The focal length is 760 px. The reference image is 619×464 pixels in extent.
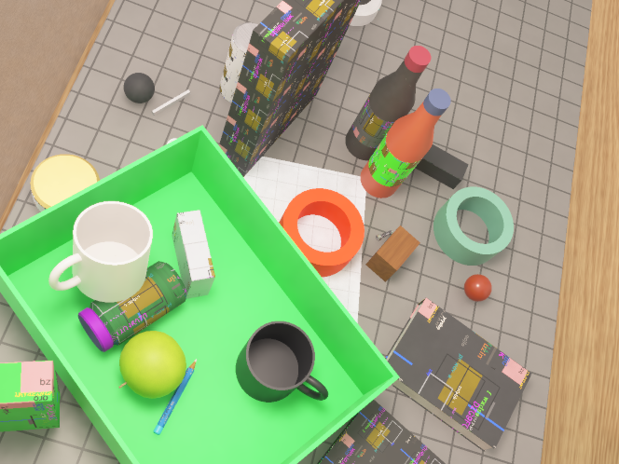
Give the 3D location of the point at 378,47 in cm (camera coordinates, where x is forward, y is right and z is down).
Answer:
(124.9, 11.4, -30.3)

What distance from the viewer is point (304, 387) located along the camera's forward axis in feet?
3.188

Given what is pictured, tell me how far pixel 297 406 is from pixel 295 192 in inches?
12.16

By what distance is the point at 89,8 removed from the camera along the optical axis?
179.7cm

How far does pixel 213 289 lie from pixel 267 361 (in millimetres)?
121

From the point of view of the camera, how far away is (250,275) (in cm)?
103.7

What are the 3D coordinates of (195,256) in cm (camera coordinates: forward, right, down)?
(94.9, -14.1, 3.1)

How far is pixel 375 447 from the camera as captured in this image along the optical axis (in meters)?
0.972

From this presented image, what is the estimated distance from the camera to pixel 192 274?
0.939 meters

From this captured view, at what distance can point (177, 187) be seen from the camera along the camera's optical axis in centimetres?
106.0

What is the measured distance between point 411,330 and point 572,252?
114.8cm

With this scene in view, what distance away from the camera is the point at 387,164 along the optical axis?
105.7 centimetres

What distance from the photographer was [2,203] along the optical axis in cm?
165.4

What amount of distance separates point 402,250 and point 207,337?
292 millimetres

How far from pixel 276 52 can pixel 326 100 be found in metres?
0.351

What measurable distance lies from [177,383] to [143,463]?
0.345 feet

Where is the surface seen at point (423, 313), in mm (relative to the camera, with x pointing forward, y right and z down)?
(1049, 158, 113)

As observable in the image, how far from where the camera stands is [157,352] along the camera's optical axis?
2.907 ft
